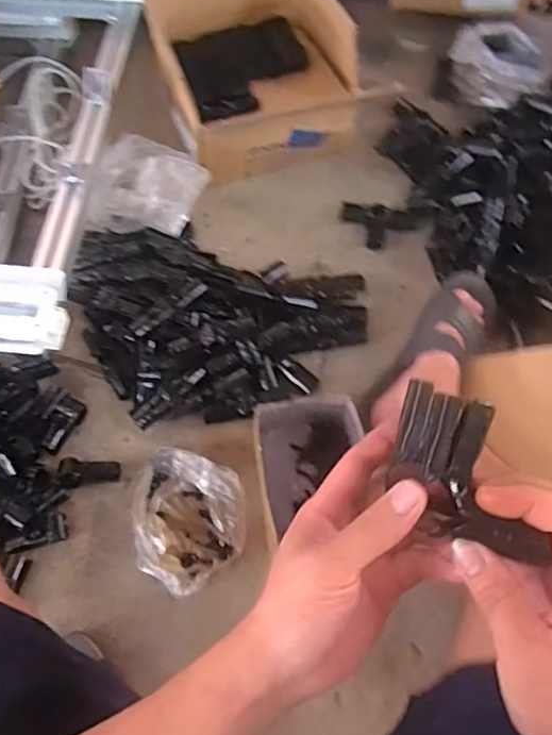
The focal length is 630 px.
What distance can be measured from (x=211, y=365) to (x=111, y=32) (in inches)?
26.49

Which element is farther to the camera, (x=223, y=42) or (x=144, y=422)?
(x=223, y=42)

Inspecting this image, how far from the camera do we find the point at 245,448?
91.3 centimetres

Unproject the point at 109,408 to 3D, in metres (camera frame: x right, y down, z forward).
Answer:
(-0.247, 0.061, 0.930)

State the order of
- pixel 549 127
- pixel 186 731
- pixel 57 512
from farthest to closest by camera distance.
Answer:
pixel 549 127 → pixel 57 512 → pixel 186 731

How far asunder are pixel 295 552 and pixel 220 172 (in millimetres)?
883

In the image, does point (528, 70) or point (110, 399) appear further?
point (528, 70)

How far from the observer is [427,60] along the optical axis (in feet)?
4.659

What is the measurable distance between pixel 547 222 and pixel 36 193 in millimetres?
869

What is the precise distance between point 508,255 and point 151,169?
59.2 cm

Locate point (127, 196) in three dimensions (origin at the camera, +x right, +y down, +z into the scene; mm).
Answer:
(-248, -285, 1039)

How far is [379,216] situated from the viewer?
3.637ft

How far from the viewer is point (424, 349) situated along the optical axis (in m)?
0.893

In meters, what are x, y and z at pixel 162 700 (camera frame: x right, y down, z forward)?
(-0.063, 0.184, 0.351)

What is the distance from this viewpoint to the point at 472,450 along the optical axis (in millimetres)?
364

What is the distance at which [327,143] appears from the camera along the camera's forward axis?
3.758 ft

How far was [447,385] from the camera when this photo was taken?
2.776 feet

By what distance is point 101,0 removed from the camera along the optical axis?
1335mm

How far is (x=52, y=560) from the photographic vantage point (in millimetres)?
825

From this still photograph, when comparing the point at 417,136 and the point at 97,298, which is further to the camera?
the point at 417,136

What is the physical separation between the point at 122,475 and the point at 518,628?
2.113 feet

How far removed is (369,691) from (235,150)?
2.823 feet

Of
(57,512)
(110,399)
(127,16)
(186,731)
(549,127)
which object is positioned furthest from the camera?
(127,16)
